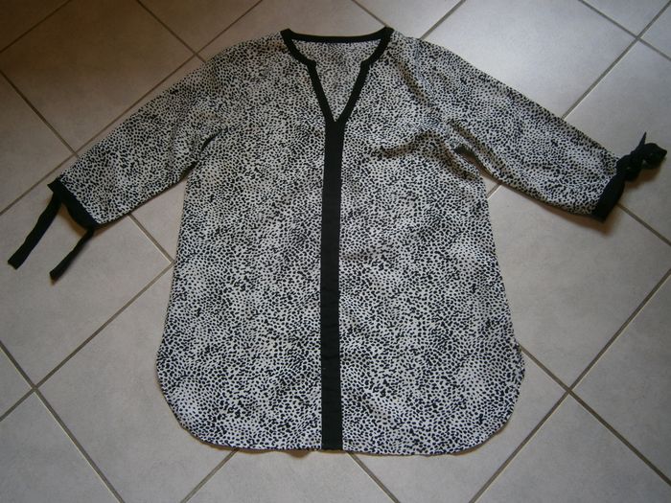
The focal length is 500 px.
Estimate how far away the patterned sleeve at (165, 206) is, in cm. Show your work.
Opposite edges: (197, 56), (168, 262)
Real size: about 40.1 cm
Apparent size = sqrt((197 - 168)^2 + (262 - 56)^2) = 208 px
Depth = focal length * real size / apparent size = 500 * 40.1 / 208 = 96.4 cm
